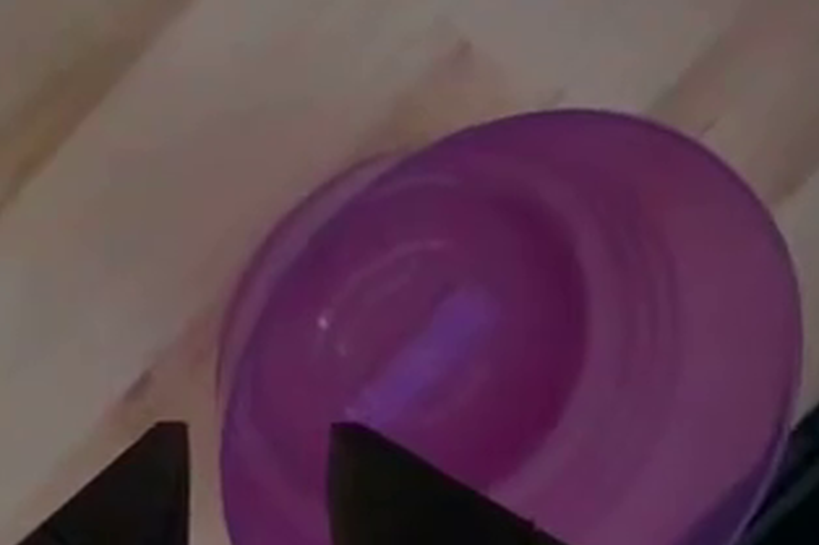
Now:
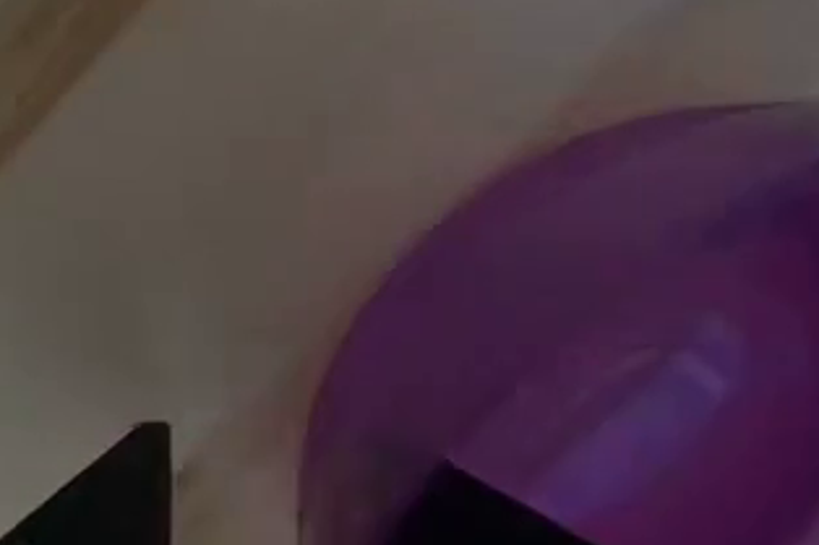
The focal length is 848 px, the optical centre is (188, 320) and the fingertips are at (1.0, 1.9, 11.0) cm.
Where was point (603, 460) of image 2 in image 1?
[410, 375]
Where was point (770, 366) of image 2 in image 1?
[505, 307]
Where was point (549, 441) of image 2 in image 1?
[373, 361]
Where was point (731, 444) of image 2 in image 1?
[486, 362]
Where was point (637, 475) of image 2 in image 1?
[430, 383]
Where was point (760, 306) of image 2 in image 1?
[489, 267]
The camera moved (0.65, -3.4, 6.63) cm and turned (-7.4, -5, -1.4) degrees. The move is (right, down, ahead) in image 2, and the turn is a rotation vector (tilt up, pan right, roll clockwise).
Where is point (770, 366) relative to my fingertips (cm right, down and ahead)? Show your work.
Same point in image 1: (505, 307)
Lens distortion: small
With the camera's turn undone = (505, 307) rotated by (7.4, 5, 1.4) degrees = (598, 203)
Disparity in x = 598 − 770 = -172 px
Pixels from centre = 598 − 188 = 410 px
Depth = (focal length × move right − pixels from centre × move ahead) ÷ disparity = (848 × 0.65 − 410 × 6.63) ÷ (-172) = (551.2 − 2718.3) ÷ (-172) = -2167.1 ÷ (-172) = 12.6 cm
Right of the camera ≈ 8.8 cm
Down from the camera ≈ 0.7 cm
Offset = (right, down, depth) − fingertips = (8.8, 0.7, 12.6) − (1.0, 1.9, 11.0) = (7.8, -1.2, 1.6) cm
If I closed now, would that point be between the fingertips? no
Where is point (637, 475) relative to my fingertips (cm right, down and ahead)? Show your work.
Same point in image 1: (430, 383)
Lens distortion: small
With the camera's turn undone = (430, 383) rotated by (7.4, 5, 1.4) degrees = (512, 280)
Disparity in y = 280 − 475 = -195 px
Pixels from centre = 280 − 320 = -40 px
Depth = (focal length × move down − pixels from centre × move ahead) ÷ disparity = (848 × (-3.4) − (-40) × 6.63) ÷ (-195) = (-2883.2 − (-265.2)) ÷ (-195) = -2618 ÷ (-195) = 13.4 cm
Right of the camera = (x − centre x) × depth ÷ focal length = (637 − 188) × 13.4 ÷ 848 = 7.1 cm
Down from the camera = (y − centre y) × depth ÷ focal length = (475 − 320) × 13.4 ÷ 848 = 2.4 cm
Offset = (right, down, depth) − fingertips = (7.1, 2.4, 13.4) − (1.0, 1.9, 11.0) = (6.1, 0.5, 2.4) cm
If I closed now, would that point be between the fingertips? no
